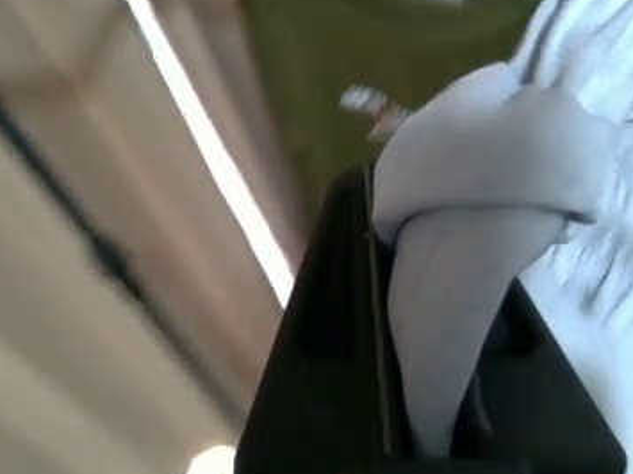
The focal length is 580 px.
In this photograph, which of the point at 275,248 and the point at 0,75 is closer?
the point at 0,75

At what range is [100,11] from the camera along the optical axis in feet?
2.093

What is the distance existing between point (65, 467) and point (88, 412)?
164 mm

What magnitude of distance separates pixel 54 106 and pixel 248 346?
577 mm

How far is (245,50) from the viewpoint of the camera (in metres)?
0.749

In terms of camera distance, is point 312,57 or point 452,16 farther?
point 312,57

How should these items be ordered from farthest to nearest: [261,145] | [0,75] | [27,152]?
[261,145] > [0,75] > [27,152]

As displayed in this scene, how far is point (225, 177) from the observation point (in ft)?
2.730

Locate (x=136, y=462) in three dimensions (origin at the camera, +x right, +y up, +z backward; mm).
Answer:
(-340, -425, -1124)

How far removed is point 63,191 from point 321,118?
1.119 feet

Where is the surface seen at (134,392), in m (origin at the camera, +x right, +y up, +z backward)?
(-0.319, -0.272, -1.040)

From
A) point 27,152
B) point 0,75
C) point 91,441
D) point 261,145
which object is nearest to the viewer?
point 27,152

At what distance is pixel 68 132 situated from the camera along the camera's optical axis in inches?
28.52

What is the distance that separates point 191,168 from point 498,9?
18.42 inches

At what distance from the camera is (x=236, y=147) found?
80.0 centimetres

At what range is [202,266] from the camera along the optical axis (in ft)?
3.113

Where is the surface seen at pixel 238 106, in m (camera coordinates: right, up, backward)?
(-0.104, 0.175, -0.763)

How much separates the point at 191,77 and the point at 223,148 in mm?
115

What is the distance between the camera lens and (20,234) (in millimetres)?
792

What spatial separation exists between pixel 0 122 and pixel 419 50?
0.402m

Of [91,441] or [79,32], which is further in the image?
[91,441]

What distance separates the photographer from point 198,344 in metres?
1.021

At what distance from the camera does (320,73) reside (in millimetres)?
708
